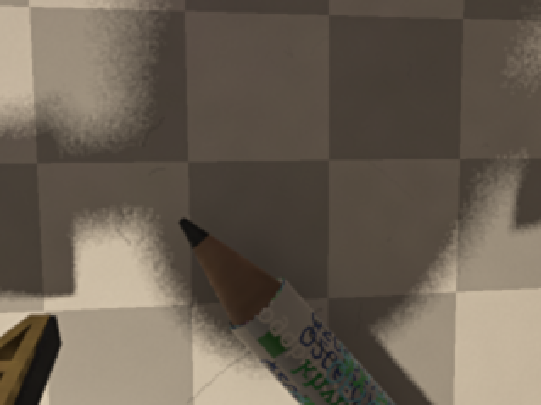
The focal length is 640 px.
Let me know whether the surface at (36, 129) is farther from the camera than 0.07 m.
yes

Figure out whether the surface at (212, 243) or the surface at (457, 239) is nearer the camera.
the surface at (212, 243)

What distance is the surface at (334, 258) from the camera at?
0.135 m

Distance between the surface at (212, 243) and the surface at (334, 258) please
0.029 m

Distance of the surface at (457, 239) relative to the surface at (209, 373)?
0.061 m

